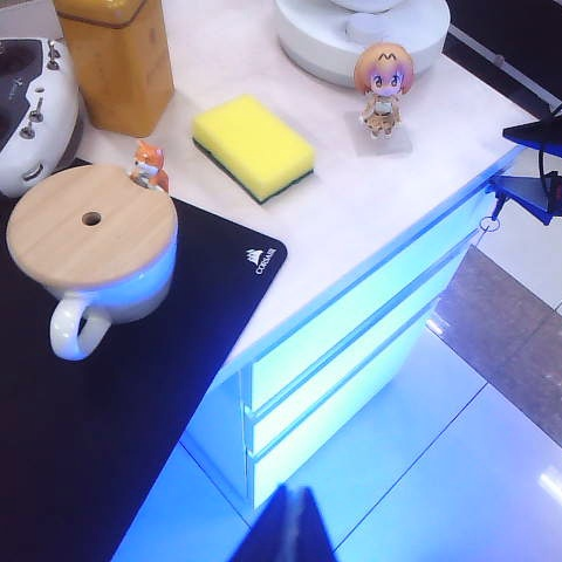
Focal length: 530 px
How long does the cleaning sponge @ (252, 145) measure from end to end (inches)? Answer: approximately 4.2 in
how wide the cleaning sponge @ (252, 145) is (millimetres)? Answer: approximately 74 mm
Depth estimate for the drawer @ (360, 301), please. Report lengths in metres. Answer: approximately 0.554 m
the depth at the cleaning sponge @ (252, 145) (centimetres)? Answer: approximately 48.5 cm
